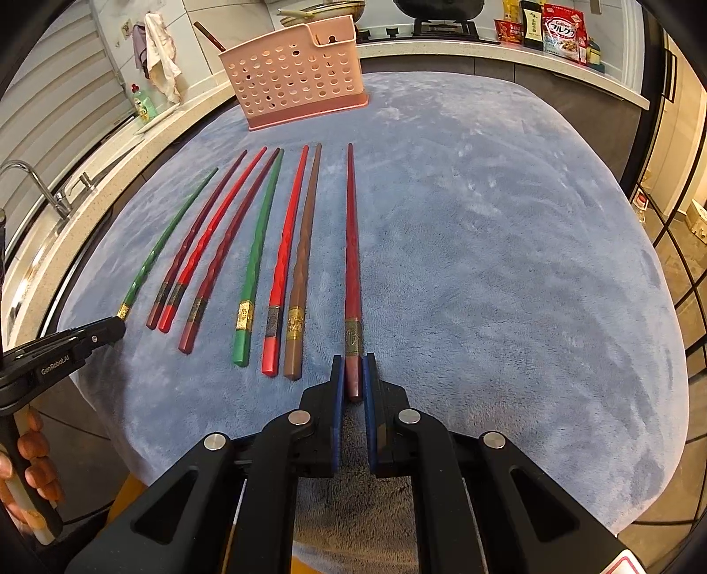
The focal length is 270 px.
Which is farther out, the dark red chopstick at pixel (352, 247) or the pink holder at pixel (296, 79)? the pink holder
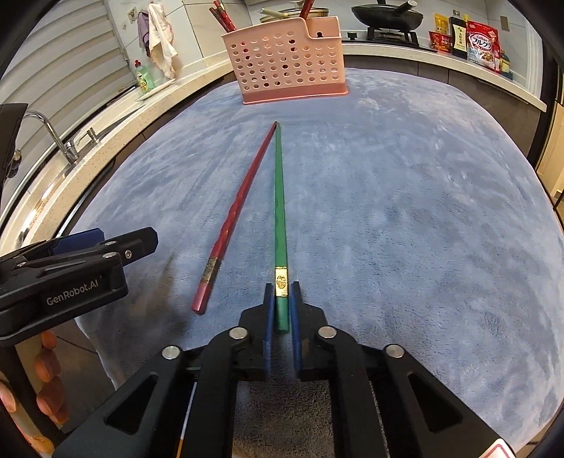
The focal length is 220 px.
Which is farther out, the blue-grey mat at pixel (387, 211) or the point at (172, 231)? the point at (172, 231)
